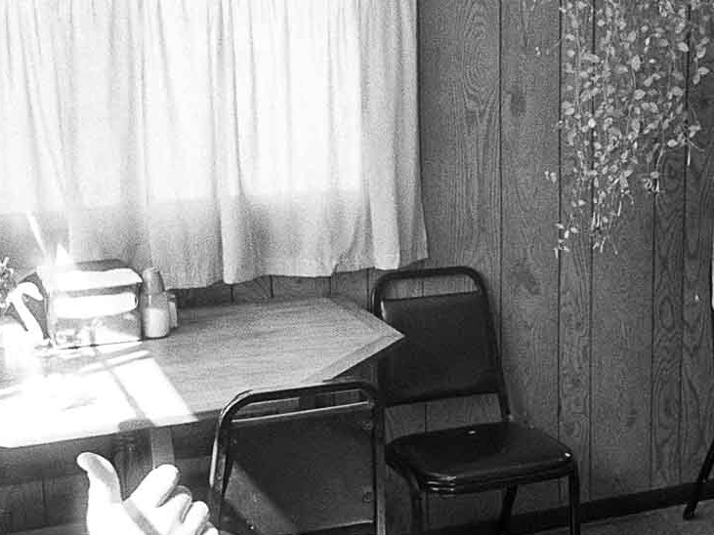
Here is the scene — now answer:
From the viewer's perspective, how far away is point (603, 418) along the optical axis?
14.0 ft

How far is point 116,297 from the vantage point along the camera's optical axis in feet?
11.2

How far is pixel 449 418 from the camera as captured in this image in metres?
4.10

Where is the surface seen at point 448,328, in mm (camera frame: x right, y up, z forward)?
(264, -175, 3949)

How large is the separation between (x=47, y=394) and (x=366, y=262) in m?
1.10

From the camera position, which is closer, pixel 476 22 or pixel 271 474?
pixel 271 474

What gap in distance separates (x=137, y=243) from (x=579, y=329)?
1.36 meters

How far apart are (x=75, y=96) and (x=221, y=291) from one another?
2.07 ft

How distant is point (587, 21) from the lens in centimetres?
402

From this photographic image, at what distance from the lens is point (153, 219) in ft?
12.0

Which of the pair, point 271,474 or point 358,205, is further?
point 358,205

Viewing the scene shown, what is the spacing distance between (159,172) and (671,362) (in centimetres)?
172

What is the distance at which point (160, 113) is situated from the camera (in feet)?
12.0

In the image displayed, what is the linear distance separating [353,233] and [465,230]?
0.36 metres

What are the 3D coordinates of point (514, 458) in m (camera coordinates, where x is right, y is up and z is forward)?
(0.40, -0.49, 3.53)

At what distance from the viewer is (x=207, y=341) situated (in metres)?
3.44

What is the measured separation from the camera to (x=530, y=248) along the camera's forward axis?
4.10 meters

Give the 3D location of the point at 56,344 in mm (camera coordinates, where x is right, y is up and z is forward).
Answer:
(-696, -182, 3373)

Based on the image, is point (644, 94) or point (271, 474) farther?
point (644, 94)

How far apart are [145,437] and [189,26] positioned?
1.11 metres

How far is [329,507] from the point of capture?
312 centimetres
